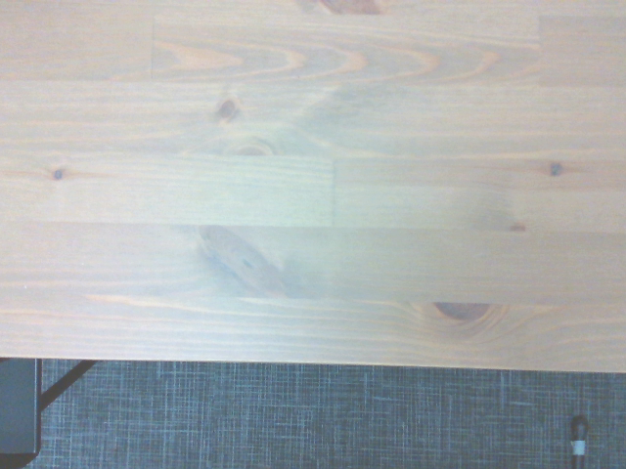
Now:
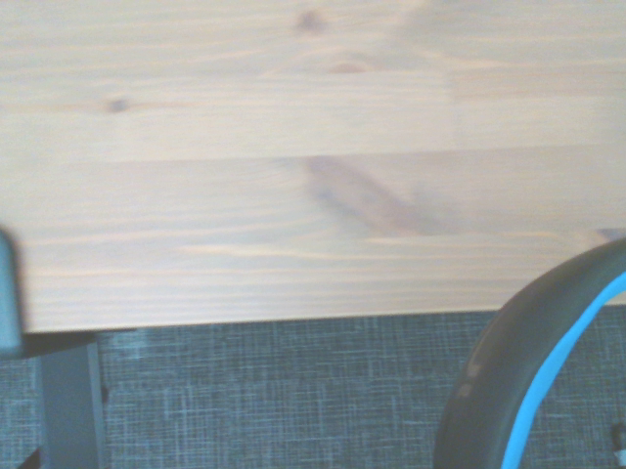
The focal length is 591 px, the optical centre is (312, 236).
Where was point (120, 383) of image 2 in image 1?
hidden
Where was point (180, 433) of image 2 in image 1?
[170, 388]
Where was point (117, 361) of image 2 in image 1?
hidden
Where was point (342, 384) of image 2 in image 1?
hidden
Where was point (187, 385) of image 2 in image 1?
hidden
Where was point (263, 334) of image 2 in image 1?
hidden
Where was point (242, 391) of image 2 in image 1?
hidden
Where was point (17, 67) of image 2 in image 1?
out of view
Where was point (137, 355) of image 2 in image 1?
hidden
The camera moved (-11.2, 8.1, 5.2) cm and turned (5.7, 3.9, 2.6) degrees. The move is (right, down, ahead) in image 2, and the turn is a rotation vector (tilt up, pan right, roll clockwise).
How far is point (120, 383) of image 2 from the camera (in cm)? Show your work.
Match in image 1: hidden, so can't triangulate
Depth by eye ≈ 116.8 cm
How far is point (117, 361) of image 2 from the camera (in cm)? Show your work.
Match in image 1: hidden, so can't triangulate
Depth by eye ≈ 116.9 cm
